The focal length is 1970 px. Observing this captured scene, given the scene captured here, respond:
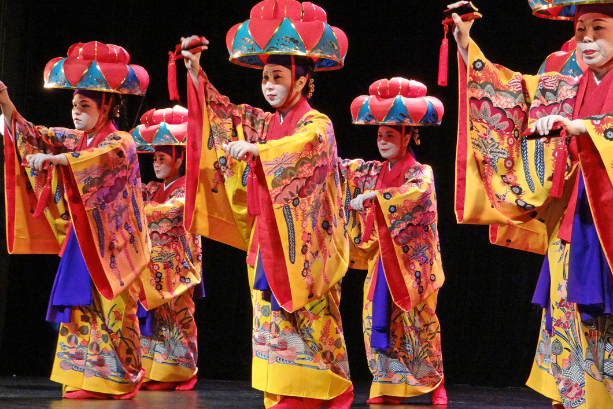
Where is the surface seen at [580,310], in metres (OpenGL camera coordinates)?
(0.90, -0.35, -6.41)

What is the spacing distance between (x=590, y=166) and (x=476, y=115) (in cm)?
66

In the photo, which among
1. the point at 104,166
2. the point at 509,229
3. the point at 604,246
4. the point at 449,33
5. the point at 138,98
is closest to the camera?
the point at 604,246

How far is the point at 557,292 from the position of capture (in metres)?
6.98

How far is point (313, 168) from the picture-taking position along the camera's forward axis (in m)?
7.94

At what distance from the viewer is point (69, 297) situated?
354 inches

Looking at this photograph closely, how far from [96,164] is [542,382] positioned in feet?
7.52

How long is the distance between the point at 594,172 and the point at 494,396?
501 cm

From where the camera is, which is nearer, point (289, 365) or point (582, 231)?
point (582, 231)

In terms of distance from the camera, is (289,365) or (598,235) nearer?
(598,235)

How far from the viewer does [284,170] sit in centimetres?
778

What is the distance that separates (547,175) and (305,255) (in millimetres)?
1468

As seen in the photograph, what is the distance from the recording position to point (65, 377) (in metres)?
9.18

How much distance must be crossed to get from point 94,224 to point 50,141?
0.57 m

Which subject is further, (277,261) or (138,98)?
(138,98)

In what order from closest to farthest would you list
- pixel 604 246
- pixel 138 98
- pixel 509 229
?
1. pixel 604 246
2. pixel 509 229
3. pixel 138 98

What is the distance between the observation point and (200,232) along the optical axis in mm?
8256

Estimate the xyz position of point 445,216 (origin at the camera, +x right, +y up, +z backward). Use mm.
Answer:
(913, -80, -12894)

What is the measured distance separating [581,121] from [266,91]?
2295 mm

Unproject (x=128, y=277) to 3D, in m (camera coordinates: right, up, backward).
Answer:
(-0.84, -0.35, -9.28)

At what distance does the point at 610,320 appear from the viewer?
641 centimetres

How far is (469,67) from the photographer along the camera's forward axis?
22.2ft

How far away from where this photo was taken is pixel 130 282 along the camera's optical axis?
9.29 metres
